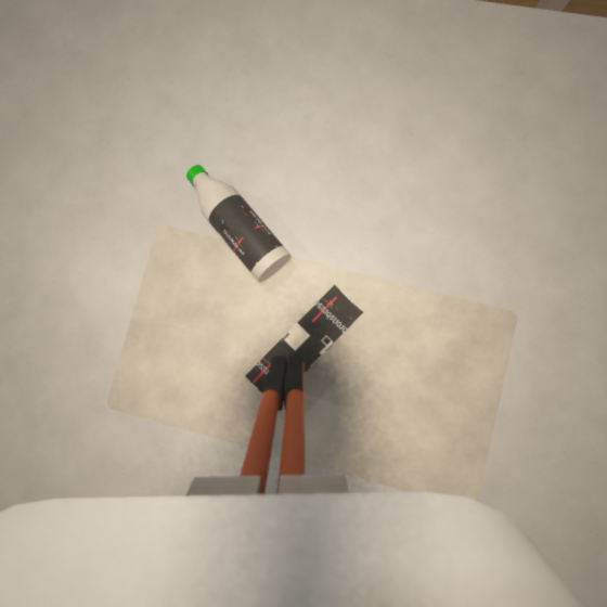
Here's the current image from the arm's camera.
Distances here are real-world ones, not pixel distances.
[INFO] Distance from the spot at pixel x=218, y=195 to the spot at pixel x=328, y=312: 227 mm
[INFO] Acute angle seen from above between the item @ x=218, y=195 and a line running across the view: 50°
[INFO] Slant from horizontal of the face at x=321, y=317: 0°
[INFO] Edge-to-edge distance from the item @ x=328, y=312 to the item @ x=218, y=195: 79 mm
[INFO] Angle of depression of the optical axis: 86°
